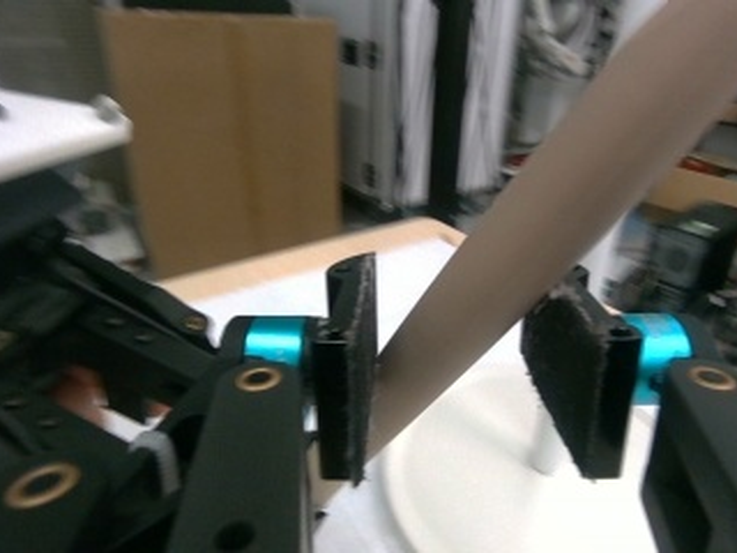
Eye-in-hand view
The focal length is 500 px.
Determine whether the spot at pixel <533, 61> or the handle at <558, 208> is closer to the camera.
handle at <558, 208>
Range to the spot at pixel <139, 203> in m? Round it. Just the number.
1.7
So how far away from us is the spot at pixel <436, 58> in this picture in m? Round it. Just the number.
1.3
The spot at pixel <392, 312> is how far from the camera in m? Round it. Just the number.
0.5
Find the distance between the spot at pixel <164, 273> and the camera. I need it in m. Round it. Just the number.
1.9
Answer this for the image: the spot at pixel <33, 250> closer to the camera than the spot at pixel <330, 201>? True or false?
true
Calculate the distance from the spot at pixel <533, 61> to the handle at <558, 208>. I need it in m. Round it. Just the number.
3.1
